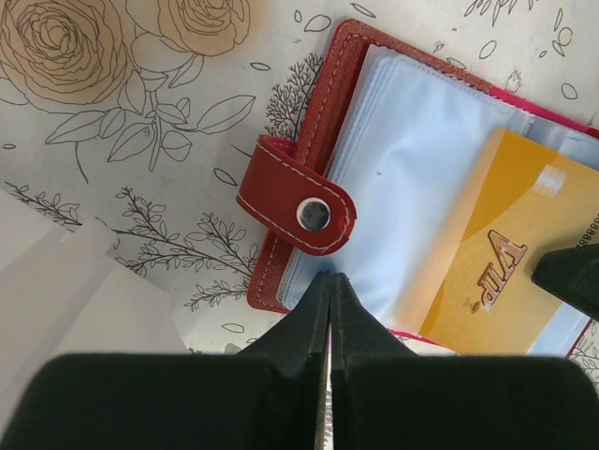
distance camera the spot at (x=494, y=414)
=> I'd estimate 2.9 cm.
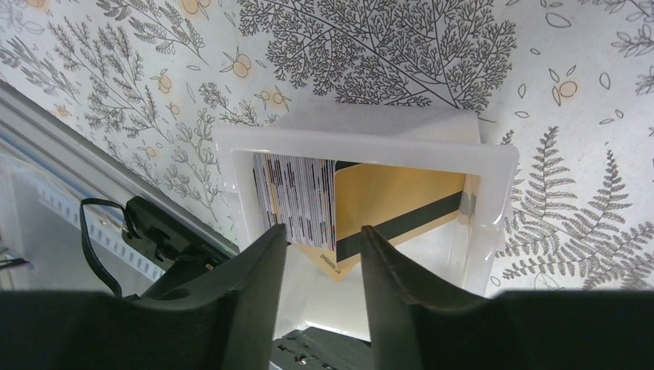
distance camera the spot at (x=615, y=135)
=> I'd estimate 15.9 cm.
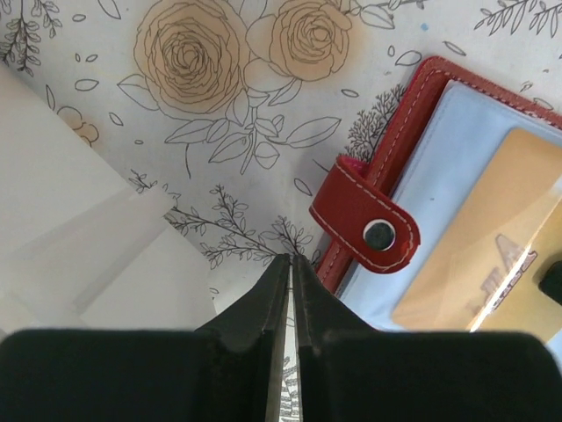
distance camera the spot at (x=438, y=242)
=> I'd estimate 13.7 cm.
